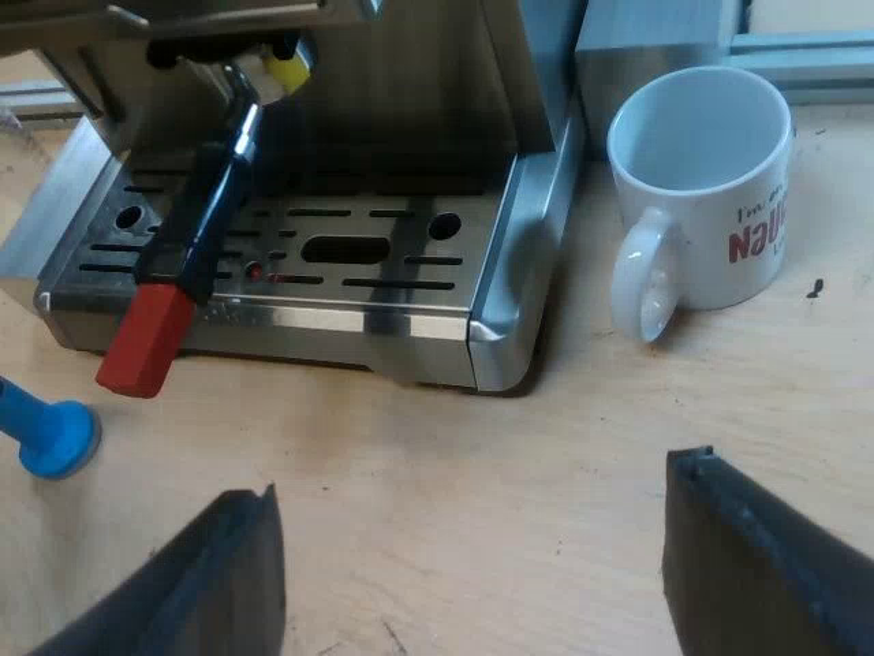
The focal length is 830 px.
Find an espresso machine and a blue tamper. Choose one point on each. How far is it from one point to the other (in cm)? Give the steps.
Espresso machine: at (314, 181), depth ≈ 50.6 cm
Blue tamper: at (56, 433), depth ≈ 50.4 cm
Gap in the image plane ≈ 21.7 cm
Depth gap = 50.6 - 50.4 = 0.2 cm
Distance = sqrt(gap in the image plane^2 + depth gap^2) = sqrt(21.7^2 + 0.2^2) = 21.7 cm
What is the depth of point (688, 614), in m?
0.11
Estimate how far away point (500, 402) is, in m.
0.45
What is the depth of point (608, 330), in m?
0.46
